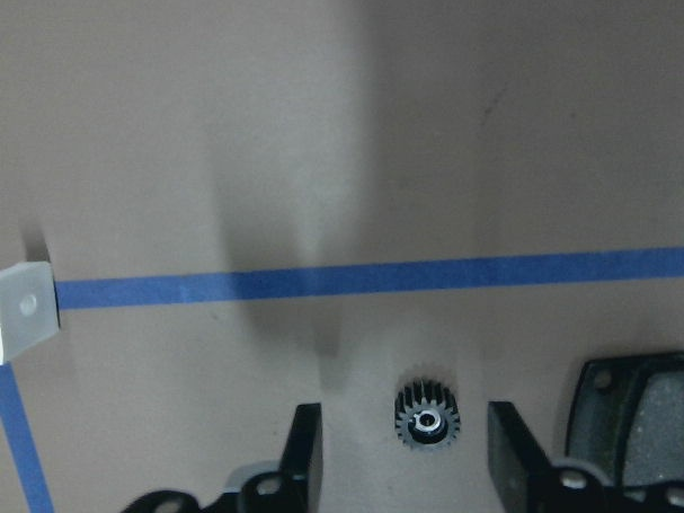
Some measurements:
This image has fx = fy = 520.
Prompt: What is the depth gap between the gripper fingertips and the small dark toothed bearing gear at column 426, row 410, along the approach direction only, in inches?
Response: 0.5 in

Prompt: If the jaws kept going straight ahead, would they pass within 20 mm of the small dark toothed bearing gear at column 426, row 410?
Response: yes

